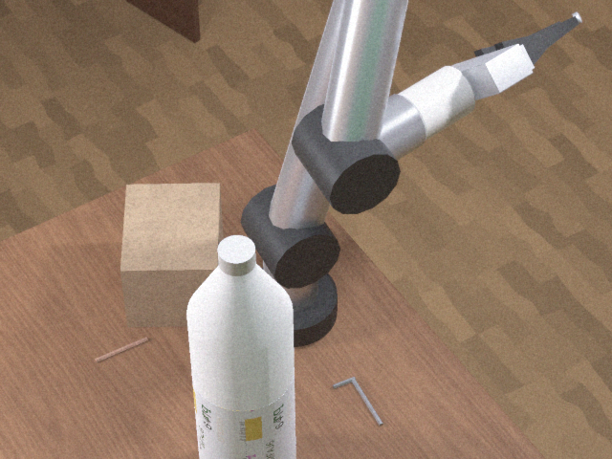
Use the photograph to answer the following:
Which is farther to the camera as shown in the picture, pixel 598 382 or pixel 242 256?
pixel 598 382

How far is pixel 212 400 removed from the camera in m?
1.55

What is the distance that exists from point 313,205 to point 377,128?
0.438 feet

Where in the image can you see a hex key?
(362, 396)

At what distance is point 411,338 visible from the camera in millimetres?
1794

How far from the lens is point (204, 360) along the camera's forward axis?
59.50 inches

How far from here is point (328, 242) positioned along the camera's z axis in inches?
66.97

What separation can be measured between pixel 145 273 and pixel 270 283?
0.28 meters

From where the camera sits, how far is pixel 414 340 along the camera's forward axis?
5.879ft

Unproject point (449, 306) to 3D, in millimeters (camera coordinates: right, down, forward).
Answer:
(225, 120, 2865)

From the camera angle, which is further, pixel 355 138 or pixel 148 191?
pixel 148 191

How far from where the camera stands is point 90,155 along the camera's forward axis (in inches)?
121.80

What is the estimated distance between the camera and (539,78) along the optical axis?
321.1 cm

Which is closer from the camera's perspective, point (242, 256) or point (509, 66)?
point (242, 256)

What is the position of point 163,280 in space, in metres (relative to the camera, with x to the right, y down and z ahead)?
(-0.136, 0.049, 1.754)

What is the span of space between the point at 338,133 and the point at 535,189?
4.956 ft

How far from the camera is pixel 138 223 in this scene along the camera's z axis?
1.78 metres

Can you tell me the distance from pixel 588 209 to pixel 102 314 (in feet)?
4.47
